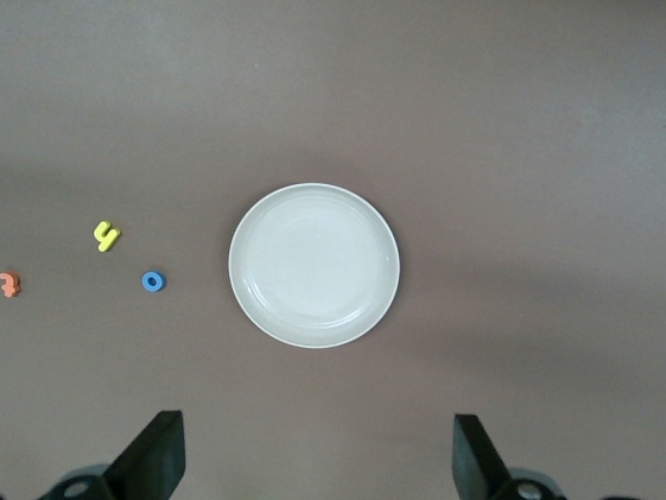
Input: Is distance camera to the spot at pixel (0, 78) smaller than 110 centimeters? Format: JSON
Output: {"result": true}
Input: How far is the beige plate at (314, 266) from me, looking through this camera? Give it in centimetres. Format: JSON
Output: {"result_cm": 55.5}
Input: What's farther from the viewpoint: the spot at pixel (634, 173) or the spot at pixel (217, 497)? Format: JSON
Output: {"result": "spot at pixel (217, 497)"}
